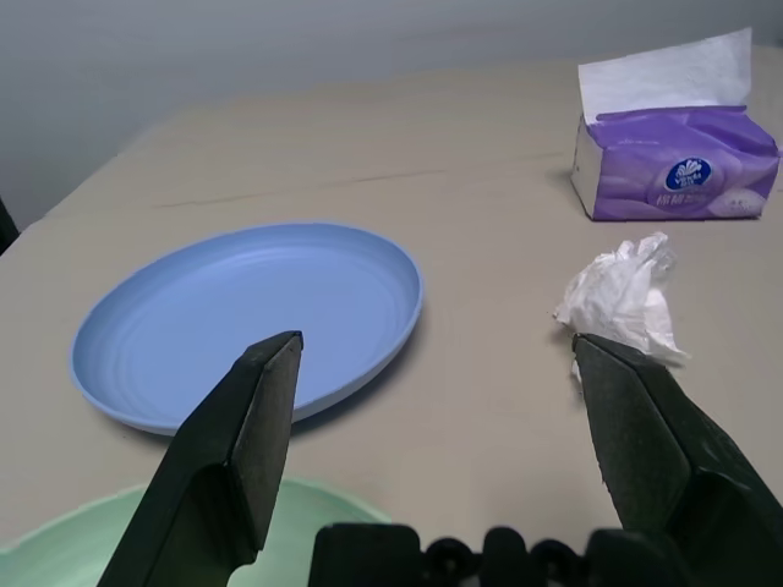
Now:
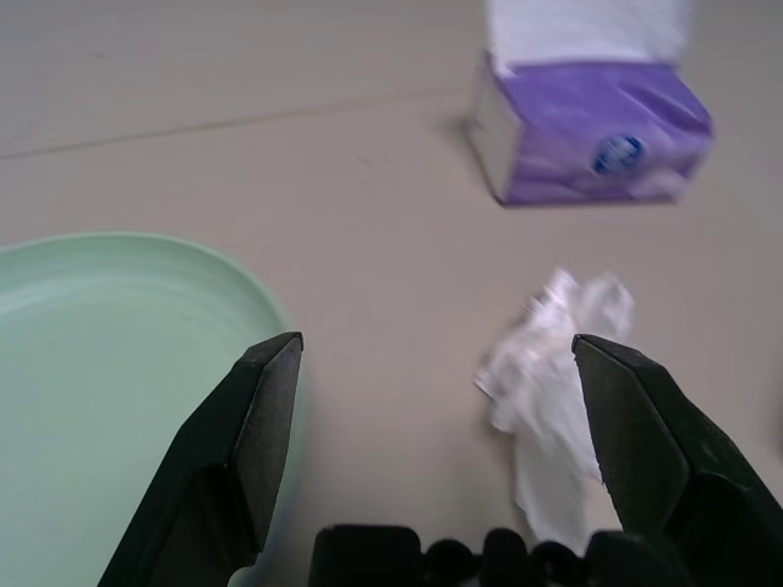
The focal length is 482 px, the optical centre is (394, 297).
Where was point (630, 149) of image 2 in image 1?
[697, 167]
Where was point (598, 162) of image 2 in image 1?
[670, 178]
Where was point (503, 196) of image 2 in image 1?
[593, 213]
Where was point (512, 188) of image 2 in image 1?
[598, 205]
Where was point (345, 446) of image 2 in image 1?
[449, 341]
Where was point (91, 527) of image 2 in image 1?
hidden
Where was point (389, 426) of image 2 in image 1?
[482, 334]
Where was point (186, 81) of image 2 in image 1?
[360, 156]
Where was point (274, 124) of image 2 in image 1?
[420, 177]
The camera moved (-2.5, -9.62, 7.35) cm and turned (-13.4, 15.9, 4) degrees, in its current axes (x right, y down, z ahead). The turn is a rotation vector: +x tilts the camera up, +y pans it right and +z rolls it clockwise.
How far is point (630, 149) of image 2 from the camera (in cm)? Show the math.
Match in image 1: (697, 167)
Lens distortion: small
Corrected for the turn = (697, 167) rotated by (13.4, -15.9, -4) degrees = (540, 44)
Disparity in y = 44 − 149 = -105 px
Pixels from centre = 44 − 297 = -253 px
Depth = (focal length × move down − pixels from centre × move ahead) / disparity = (482 × (-9.62) − (-253) × 7.35) / (-105) = (-4636.84 − (-1859.55)) / (-105) = -2777.29 / (-105) = 26.5 cm
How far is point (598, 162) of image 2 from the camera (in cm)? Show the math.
Match in image 1: (670, 178)
Lens distortion: small
Corrected for the turn = (670, 178) rotated by (13.4, -15.9, -4) degrees = (517, 55)
Disparity in y = 55 − 162 = -107 px
Pixels from centre = 55 − 297 = -242 px
Depth = (focal length × move down − pixels from centre × move ahead) / disparity = (482 × (-9.62) − (-242) × 7.35) / (-107) = (-4636.84 − (-1778.7)) / (-107) = -2858.14 / (-107) = 26.7 cm
